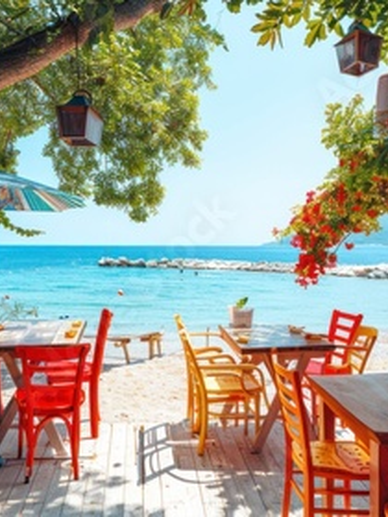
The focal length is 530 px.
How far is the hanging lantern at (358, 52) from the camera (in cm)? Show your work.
Edges: (358, 21), (358, 76)
True span ≈ 33.7 cm
Apparent span = 76 - 21 = 55 px
Distance = focal length · true span / apparent span = 530 · 33.7 / 55 = 324.7 cm
